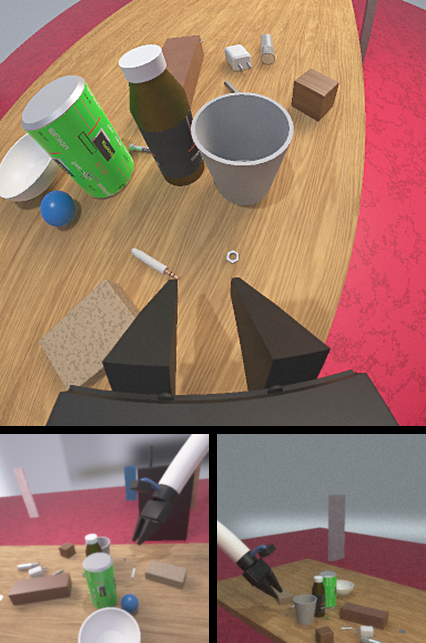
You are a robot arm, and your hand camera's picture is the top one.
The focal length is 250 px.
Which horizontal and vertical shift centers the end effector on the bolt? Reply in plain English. To face the bolt head-on, the hand should translate 7 cm to the left and 7 cm up.
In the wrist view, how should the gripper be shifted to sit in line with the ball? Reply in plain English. Along its own axes, the gripper should go toward the ball by 14 cm to the left and 2 cm up.
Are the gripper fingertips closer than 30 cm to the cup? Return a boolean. True
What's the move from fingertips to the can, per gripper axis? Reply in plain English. I can touch the can with my fingertips by moving 10 cm to the left, 9 cm up and 7 cm forward.
